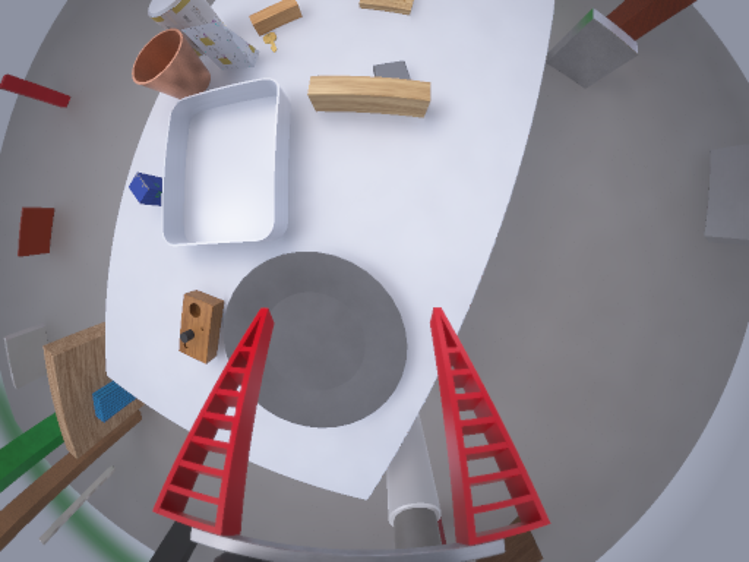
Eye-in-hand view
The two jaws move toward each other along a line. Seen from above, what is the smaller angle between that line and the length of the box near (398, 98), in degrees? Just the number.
5
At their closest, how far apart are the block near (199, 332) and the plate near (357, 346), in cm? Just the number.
1.4
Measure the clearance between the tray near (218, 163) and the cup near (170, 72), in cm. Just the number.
1.8
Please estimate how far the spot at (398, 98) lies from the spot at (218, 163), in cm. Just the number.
22.9
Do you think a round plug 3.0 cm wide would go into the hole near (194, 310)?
no
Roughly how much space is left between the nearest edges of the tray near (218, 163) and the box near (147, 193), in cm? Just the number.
0.9
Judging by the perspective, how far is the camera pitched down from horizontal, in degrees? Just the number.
81
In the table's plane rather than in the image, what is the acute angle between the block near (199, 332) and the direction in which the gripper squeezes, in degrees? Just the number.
73
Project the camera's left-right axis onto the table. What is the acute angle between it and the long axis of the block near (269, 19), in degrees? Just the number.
23
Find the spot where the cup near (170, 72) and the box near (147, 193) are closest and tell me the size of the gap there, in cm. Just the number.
10.6
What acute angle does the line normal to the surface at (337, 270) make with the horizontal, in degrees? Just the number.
67
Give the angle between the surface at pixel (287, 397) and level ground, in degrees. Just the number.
22
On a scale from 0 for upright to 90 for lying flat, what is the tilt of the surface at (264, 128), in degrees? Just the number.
90
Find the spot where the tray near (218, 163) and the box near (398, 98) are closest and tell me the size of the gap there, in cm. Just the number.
3.2
